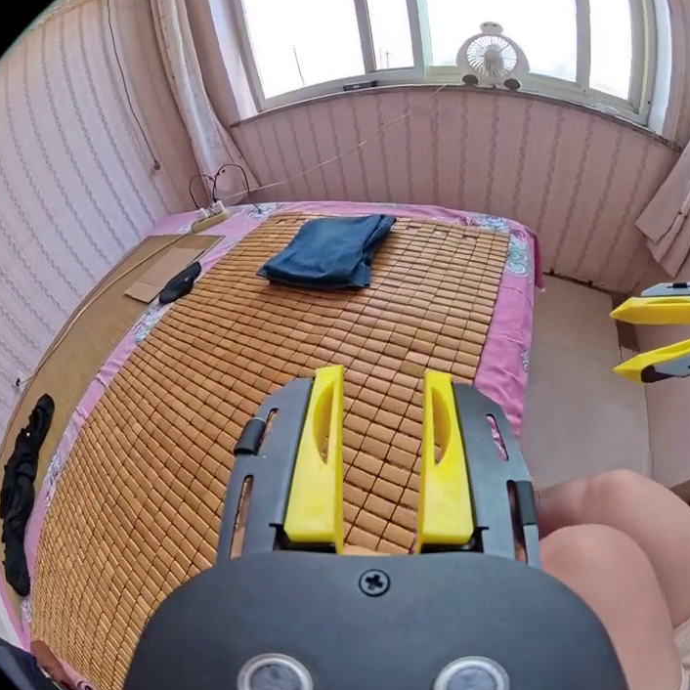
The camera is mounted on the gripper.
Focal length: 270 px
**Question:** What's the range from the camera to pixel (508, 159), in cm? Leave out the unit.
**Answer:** 96.2

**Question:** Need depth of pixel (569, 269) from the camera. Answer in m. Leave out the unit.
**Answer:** 1.178

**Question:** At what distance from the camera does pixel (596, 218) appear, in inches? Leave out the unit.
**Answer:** 34.9

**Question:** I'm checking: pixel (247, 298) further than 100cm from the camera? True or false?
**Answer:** false

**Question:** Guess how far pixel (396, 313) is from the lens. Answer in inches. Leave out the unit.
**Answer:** 21.6

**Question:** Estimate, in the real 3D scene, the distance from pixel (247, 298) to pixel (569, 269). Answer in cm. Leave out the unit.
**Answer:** 159.0

